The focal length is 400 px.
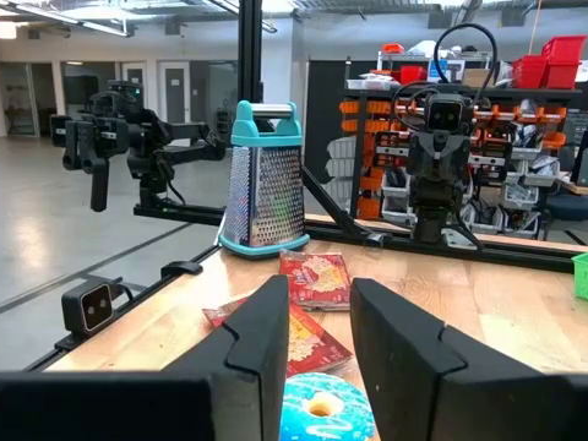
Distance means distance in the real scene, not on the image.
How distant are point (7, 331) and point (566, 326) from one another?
7.361 feet

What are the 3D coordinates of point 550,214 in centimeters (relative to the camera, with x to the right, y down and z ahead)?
(143.3, -3.1, 225.8)

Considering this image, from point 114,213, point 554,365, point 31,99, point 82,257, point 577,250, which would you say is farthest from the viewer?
point 31,99

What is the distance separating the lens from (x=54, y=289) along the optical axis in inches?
89.79

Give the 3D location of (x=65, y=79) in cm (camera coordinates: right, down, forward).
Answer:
(-297.8, -184.2, 499.7)

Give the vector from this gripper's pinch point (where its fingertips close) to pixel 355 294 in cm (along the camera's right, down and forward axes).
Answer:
(0.9, -0.1, -1.2)

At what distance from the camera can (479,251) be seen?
2.336ft

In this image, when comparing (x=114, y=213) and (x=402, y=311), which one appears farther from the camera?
(x=114, y=213)

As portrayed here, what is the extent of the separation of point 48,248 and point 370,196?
7.842 ft

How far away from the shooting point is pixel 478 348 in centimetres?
6.6

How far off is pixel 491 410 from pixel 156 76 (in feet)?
18.396

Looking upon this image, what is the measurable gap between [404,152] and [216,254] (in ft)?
1.163

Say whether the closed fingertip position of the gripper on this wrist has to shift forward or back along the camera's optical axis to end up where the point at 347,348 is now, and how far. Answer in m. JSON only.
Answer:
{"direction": "forward", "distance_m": 0.325}

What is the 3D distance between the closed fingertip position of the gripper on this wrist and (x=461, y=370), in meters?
0.054

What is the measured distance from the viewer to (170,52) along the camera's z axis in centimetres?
494.4

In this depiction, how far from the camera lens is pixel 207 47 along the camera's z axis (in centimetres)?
491.6

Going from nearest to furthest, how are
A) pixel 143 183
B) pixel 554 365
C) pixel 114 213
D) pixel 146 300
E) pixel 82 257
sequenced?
pixel 554 365 → pixel 146 300 → pixel 143 183 → pixel 82 257 → pixel 114 213

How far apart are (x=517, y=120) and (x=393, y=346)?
227.8 centimetres

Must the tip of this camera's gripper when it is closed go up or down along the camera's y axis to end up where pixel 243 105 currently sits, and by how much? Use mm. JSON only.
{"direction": "up", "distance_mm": 199}

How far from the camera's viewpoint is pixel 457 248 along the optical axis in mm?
722

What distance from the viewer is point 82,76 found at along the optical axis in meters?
4.989

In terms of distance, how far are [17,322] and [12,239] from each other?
136.5 centimetres

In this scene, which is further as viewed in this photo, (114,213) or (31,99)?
(31,99)

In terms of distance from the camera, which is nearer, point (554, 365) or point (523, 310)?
point (554, 365)

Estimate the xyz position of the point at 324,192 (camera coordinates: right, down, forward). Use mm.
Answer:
(56, -53, 764)

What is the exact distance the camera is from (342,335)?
1.515ft

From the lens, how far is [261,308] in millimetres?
82
